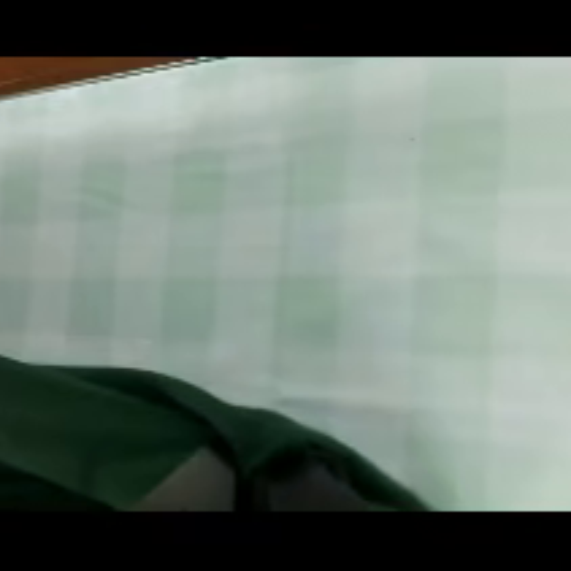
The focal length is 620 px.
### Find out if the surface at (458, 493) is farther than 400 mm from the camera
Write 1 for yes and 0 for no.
0

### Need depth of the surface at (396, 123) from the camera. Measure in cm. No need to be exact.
37

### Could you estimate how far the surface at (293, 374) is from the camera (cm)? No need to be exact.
37

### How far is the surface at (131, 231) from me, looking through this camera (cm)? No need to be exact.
43

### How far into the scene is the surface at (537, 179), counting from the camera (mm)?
331

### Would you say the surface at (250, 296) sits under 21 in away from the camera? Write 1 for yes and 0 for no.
1

